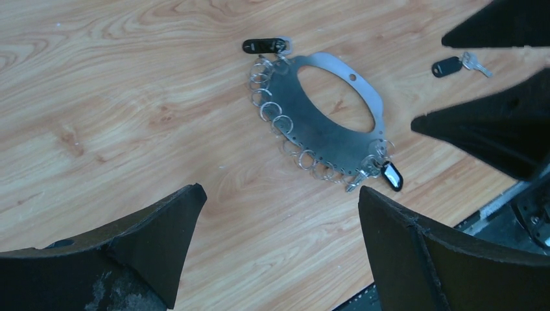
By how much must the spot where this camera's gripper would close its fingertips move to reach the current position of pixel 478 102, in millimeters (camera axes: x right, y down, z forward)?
(117, -50, 12)

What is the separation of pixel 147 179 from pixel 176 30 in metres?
0.162

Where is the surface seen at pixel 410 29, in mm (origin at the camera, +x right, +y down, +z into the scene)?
(172, -170, 367)

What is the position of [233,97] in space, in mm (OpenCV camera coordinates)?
(-51, -66, 307)

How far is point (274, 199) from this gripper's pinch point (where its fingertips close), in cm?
16.1

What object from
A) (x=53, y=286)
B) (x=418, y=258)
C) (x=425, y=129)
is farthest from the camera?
(x=425, y=129)

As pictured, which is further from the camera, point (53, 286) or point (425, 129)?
point (425, 129)

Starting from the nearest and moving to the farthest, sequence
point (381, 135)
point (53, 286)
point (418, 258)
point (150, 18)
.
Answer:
point (53, 286), point (418, 258), point (150, 18), point (381, 135)

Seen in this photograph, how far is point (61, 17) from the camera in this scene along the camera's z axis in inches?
10.80

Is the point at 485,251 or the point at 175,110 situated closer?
the point at 485,251

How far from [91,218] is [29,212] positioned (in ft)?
0.170

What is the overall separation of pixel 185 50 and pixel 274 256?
0.241 meters

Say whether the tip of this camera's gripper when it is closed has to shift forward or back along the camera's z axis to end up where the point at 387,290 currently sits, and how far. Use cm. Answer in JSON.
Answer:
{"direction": "back", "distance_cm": 4.2}

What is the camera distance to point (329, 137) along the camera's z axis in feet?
1.069

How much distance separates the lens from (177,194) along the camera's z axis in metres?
0.130

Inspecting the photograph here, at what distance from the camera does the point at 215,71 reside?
30.4cm

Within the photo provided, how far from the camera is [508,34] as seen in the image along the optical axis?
20.5 centimetres

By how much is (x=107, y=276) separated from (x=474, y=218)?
42.4 cm

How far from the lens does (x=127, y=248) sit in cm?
7.9

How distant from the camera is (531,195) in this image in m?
0.381

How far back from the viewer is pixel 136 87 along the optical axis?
0.285m

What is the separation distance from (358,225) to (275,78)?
19.6cm

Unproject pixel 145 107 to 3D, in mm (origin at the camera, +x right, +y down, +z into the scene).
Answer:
(-137, -51, 285)

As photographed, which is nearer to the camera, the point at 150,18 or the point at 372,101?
the point at 150,18

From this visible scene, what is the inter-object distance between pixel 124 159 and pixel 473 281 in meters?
0.293

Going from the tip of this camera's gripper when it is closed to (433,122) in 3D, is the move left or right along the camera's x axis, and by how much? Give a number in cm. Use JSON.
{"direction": "right", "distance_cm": 10.7}

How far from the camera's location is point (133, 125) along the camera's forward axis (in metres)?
0.281
